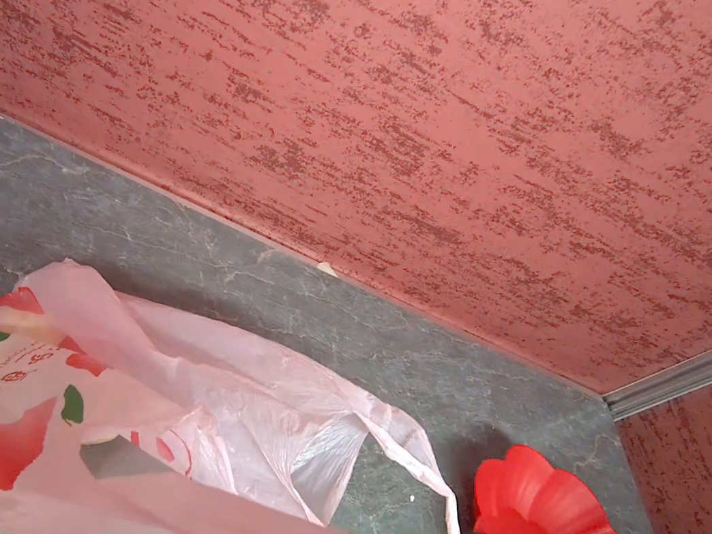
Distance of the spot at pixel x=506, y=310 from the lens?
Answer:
0.824 m
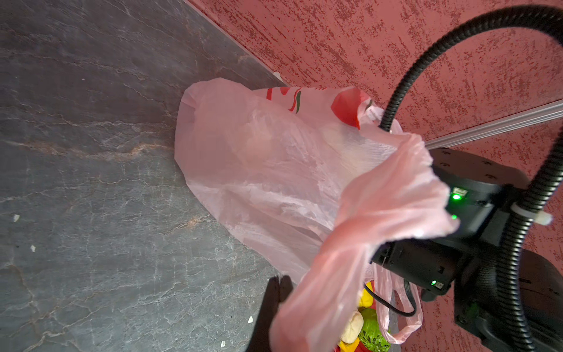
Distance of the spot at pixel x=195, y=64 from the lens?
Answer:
0.339 m
